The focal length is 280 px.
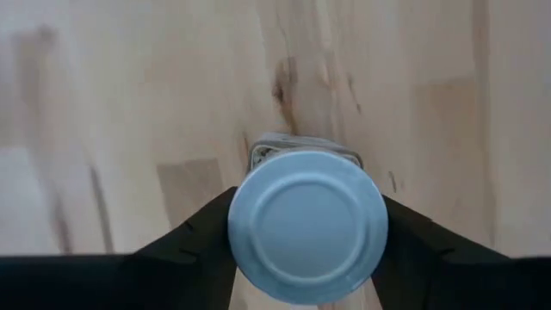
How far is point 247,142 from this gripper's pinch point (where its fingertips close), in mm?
92

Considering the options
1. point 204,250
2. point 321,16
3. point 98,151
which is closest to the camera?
point 204,250

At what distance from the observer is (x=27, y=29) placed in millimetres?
189

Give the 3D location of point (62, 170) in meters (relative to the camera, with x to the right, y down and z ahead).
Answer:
(-0.156, 0.012, 0.202)

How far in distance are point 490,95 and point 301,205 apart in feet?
0.576

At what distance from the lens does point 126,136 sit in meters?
0.196

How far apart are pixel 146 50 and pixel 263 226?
164mm

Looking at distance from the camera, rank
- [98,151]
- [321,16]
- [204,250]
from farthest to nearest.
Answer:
[98,151], [321,16], [204,250]

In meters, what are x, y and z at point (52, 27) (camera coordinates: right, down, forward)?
(-0.151, -0.086, 0.188)

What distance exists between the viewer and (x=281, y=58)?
0.183 meters

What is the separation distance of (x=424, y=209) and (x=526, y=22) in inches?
5.24

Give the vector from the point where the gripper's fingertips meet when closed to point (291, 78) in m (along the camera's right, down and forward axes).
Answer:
(0.001, -0.068, 0.075)

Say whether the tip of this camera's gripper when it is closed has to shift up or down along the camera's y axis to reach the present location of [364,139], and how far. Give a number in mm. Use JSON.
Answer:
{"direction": "up", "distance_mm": 28}

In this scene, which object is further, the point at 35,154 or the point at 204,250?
the point at 35,154

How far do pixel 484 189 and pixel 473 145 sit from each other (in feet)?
0.106

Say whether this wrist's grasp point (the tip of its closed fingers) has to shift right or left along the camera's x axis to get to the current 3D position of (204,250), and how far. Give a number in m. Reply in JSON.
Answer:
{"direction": "left", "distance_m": 0.026}

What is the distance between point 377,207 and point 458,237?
2.0cm

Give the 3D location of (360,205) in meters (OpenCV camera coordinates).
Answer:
(0.024, 0.014, 0.077)

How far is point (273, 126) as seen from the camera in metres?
0.190

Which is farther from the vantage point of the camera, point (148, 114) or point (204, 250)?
point (148, 114)

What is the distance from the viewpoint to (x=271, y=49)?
18.3 centimetres

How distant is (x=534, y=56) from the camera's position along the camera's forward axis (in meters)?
0.175

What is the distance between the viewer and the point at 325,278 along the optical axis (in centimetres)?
7.8

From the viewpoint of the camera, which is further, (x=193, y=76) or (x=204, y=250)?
(x=193, y=76)

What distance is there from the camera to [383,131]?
0.186 meters

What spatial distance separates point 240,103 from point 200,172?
56 millimetres

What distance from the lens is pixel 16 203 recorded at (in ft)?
0.683
